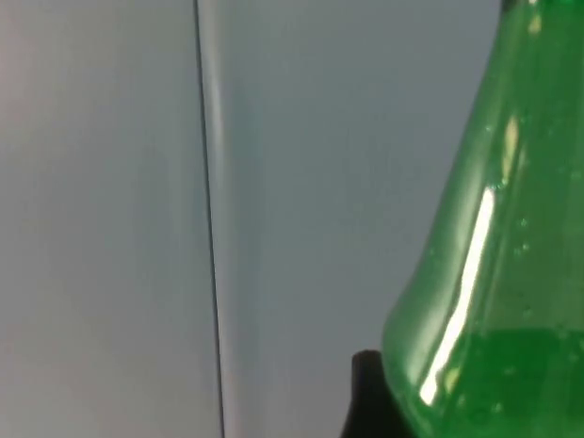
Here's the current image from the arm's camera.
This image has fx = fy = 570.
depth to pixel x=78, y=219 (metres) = 0.44
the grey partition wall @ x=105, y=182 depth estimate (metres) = 0.42
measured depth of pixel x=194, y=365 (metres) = 0.41
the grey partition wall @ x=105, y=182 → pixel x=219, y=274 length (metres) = 0.11
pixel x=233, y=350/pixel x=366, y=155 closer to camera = pixel x=366, y=155
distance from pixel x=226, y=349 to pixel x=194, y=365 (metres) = 0.03
